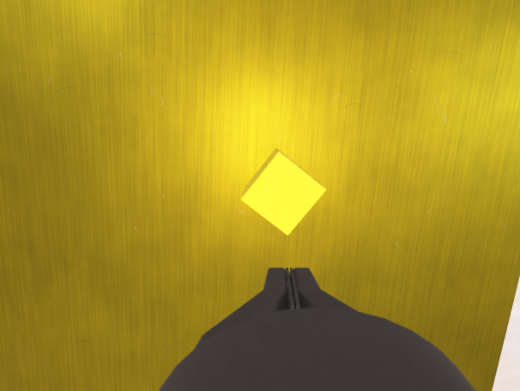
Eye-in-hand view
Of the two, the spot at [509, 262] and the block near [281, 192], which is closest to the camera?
The block near [281, 192]

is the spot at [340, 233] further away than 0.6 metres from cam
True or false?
False

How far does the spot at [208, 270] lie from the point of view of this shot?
Roughly 27.6 centimetres

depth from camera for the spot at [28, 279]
Roughly 27.9 centimetres

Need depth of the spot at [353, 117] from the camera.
Roughly 25.1 centimetres

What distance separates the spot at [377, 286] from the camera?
Roughly 27.9 centimetres

